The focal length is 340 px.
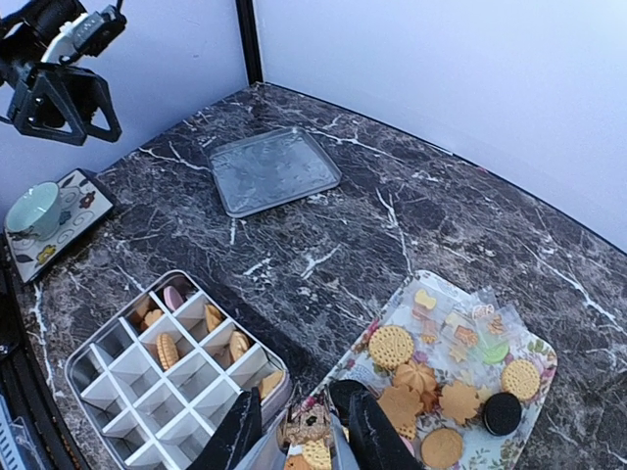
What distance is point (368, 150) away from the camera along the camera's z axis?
1.857 feet

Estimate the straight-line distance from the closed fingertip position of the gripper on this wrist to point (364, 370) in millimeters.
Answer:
253

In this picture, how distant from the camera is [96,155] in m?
0.608

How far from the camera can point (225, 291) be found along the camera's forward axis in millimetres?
399

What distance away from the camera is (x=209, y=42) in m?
0.674

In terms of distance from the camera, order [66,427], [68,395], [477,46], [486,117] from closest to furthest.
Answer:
[66,427], [68,395], [477,46], [486,117]

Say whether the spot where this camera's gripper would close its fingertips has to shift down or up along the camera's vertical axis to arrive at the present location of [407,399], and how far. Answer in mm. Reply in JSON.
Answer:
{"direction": "down", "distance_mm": 99}

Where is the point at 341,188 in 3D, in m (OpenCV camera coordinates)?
(0.056, -0.072, 0.506)

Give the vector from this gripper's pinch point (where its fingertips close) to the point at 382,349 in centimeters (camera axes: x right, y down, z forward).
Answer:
(8.0, 6.4, 23.2)

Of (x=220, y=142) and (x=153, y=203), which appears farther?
(x=220, y=142)

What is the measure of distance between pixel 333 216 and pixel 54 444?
476 mm

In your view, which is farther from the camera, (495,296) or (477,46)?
(477,46)

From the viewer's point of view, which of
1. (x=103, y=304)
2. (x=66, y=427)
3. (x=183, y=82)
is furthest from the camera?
(x=183, y=82)

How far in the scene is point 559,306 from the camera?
0.346m

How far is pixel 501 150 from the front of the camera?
1.648 ft

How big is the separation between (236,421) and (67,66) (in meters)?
0.365

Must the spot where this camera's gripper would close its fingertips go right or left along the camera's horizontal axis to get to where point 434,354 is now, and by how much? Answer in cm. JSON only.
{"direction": "right", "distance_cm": 13.8}

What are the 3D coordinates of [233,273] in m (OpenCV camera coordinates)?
(-0.089, 0.048, 0.415)

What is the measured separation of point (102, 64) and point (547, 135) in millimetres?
809

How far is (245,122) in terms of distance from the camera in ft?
2.139

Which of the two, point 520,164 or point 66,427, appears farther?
point 520,164

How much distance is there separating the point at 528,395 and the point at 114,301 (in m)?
0.510

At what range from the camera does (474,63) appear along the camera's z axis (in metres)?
0.442

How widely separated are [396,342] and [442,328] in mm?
57

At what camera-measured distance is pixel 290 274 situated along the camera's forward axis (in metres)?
0.410

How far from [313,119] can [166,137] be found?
0.309 meters

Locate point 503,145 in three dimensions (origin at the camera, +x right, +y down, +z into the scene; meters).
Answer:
(0.341, -0.155, 0.494)
